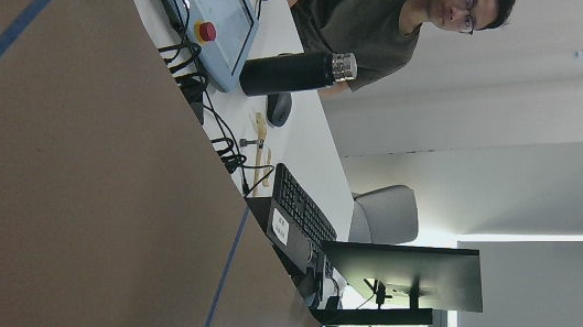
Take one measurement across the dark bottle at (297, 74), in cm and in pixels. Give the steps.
Actual size ≈ 6.6 cm
Endpoints: (295, 54), (299, 89)
Size in pixels = √((299 − 295)² + (89 − 54)²) = 35 px
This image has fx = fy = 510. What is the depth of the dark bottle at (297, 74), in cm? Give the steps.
Depth = focal length × actual size / size in pixels = 510 × 6.6 / 35 = 96.2 cm
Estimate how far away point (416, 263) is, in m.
1.050
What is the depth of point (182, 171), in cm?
63.7
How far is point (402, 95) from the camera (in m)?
2.571
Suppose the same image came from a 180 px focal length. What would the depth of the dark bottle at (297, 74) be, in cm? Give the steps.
Depth = focal length × actual size / size in pixels = 180 × 6.6 / 35 = 33.9 cm
